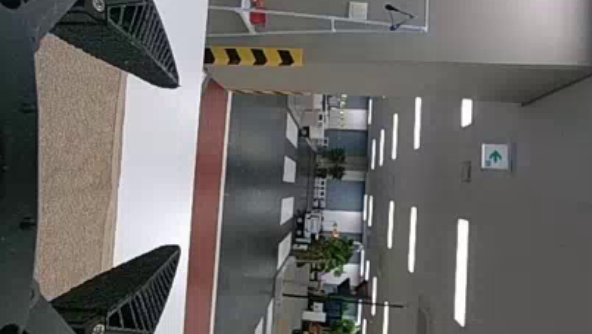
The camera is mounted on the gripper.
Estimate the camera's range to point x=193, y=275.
Approximately 2.85 metres.
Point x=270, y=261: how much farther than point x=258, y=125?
Approximately 1.39 metres.
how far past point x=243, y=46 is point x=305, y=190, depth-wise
Approximately 8.83 metres.
